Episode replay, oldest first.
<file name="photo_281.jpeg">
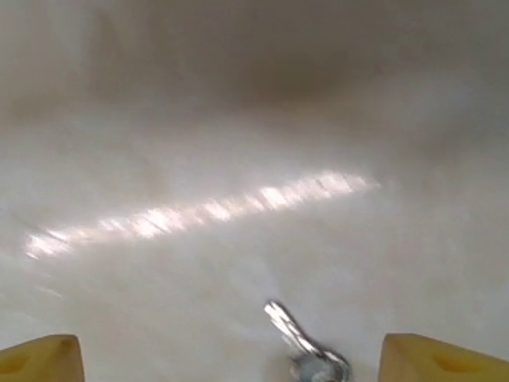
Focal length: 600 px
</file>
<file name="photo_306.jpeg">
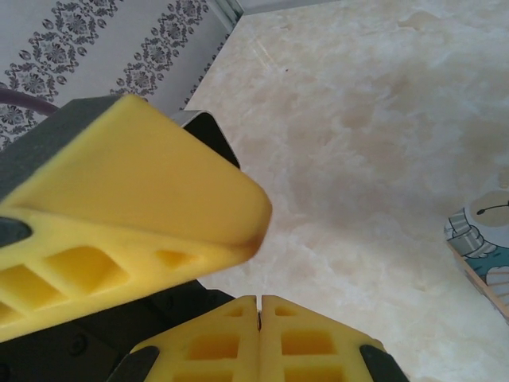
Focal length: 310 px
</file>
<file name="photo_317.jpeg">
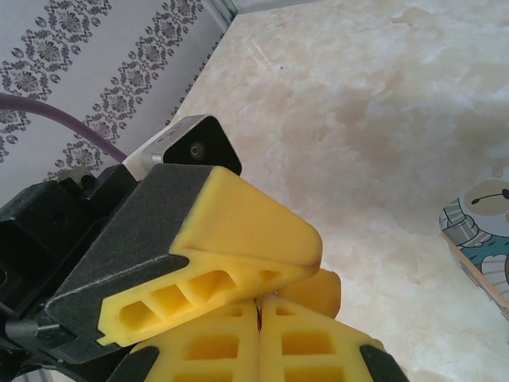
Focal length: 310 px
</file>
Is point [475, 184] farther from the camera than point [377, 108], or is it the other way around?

Point [377, 108]

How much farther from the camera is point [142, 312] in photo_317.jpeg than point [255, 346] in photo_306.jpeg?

0.021 m

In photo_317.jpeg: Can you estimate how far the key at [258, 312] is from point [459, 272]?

0.231 m

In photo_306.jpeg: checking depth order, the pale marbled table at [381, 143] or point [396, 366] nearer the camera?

Point [396, 366]

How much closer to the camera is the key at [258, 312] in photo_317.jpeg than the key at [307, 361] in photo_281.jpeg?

0.074 m

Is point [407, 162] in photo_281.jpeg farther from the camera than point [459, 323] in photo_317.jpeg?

No

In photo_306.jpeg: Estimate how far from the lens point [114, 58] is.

0.560 m

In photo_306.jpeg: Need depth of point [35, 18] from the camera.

0.471 m

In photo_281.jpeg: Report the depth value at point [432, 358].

0.084 m

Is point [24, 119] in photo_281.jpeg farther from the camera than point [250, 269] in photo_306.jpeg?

No

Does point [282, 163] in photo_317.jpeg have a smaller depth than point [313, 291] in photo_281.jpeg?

No

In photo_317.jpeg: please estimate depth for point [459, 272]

0.243 m

